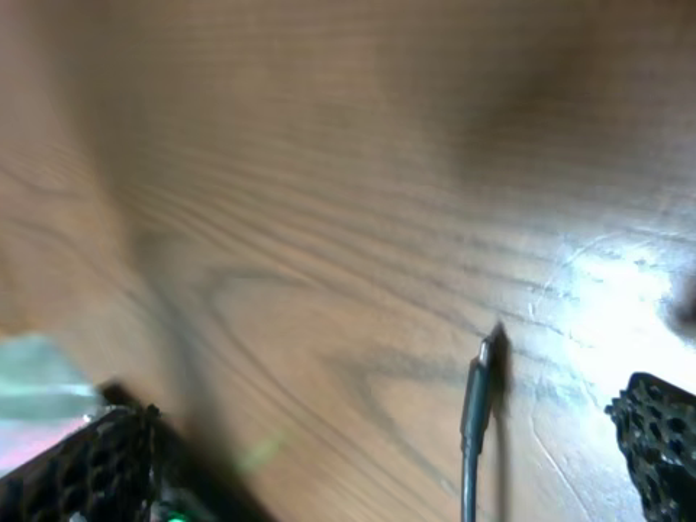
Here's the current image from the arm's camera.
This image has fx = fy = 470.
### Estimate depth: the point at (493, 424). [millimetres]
about 147 millimetres

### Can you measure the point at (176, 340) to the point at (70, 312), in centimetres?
about 27.0 centimetres

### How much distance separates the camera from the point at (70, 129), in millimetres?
about 326 millimetres

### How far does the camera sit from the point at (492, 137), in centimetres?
about 11.7 centimetres

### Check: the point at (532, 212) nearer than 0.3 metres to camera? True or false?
true

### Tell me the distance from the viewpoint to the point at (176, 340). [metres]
about 0.318 metres

